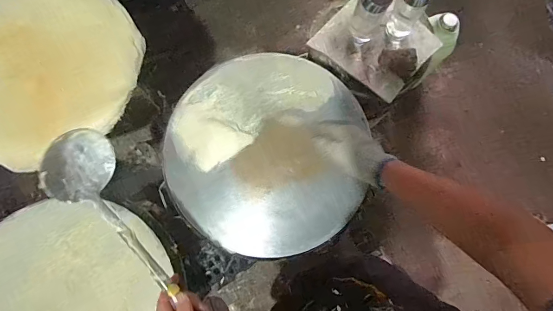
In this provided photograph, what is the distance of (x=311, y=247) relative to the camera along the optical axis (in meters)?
0.638

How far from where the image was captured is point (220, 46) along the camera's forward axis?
1.629 m

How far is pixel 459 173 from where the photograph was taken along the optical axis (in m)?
1.460

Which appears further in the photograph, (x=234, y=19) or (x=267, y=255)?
(x=234, y=19)

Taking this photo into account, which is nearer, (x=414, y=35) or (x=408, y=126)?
(x=414, y=35)

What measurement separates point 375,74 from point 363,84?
41 millimetres

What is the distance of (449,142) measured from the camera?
1474 mm

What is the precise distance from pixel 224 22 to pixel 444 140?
1.098m

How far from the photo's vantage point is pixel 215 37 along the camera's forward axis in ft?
5.308

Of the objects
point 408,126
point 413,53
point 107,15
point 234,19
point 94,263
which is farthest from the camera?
point 234,19

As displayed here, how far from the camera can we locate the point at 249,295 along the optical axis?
4.496 ft

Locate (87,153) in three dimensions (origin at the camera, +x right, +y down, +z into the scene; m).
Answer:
(-0.255, -0.002, 0.472)

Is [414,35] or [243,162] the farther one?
[414,35]

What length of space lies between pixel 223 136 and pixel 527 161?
62.76 inches

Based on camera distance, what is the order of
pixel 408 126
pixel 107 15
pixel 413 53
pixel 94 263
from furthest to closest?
1. pixel 408 126
2. pixel 413 53
3. pixel 107 15
4. pixel 94 263

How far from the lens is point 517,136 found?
5.319ft

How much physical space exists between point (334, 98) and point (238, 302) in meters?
1.001

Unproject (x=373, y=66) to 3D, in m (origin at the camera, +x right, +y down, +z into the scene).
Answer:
(0.289, -0.267, 1.041)

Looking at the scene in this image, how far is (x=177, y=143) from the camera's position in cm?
64.7

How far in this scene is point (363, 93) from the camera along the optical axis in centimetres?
104.8

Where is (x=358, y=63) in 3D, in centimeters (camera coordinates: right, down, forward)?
(24.5, -27.6, 104.4)

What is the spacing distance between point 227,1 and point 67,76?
3.911 feet

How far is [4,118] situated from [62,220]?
22.7 cm
